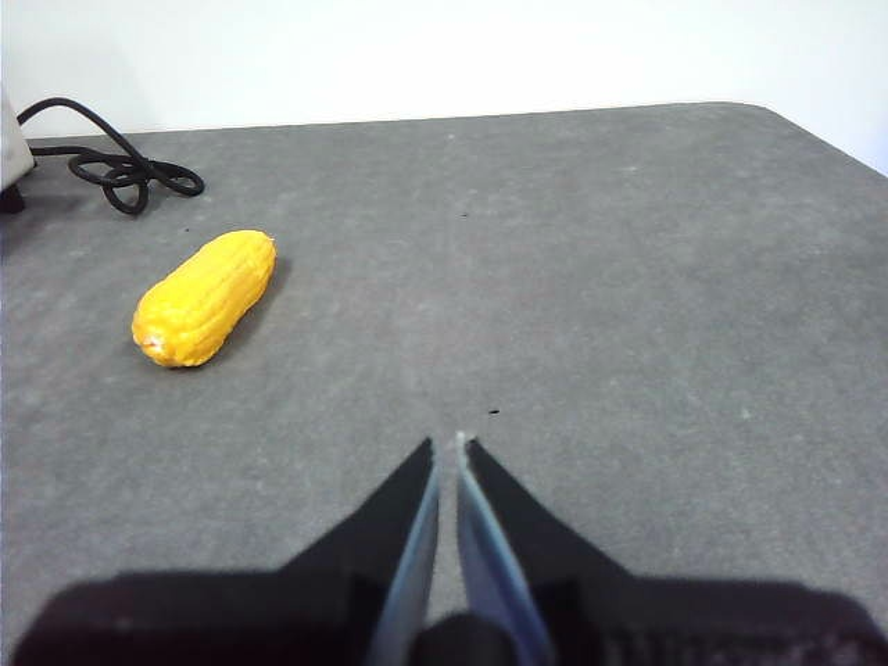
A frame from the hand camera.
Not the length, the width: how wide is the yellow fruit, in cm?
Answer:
4.6 cm.
